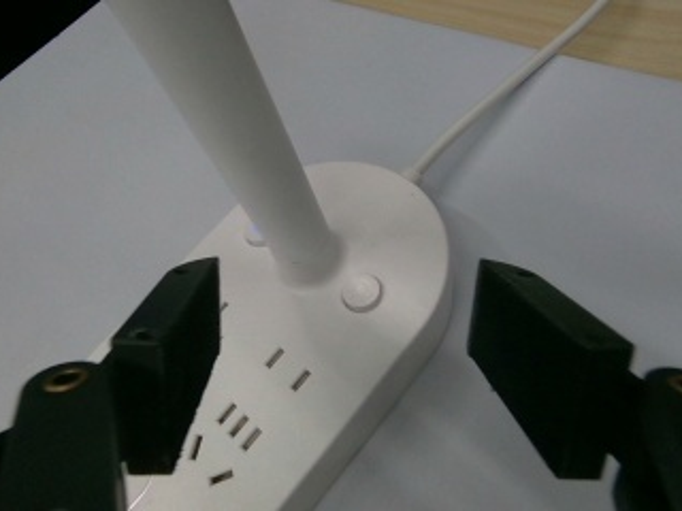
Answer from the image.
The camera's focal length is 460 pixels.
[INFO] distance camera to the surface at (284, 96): 27.8 cm.
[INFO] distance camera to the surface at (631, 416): 6.7 cm.
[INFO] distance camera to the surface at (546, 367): 7.9 cm.
